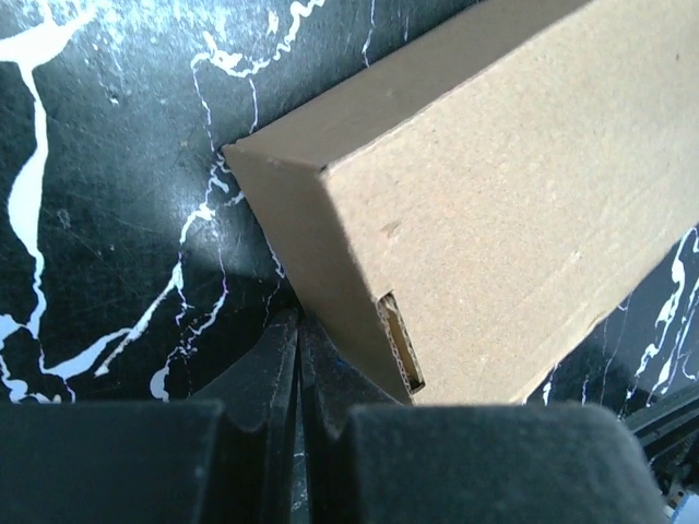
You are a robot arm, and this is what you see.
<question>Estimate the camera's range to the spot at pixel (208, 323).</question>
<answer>13.4 cm</answer>
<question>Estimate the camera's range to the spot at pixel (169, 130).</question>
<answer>11.2 cm</answer>
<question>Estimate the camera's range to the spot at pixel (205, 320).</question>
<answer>13.3 cm</answer>
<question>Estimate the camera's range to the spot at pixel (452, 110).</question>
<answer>9.7 cm</answer>
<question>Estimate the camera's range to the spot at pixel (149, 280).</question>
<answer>12.0 cm</answer>
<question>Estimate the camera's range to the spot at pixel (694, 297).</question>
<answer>34.1 cm</answer>
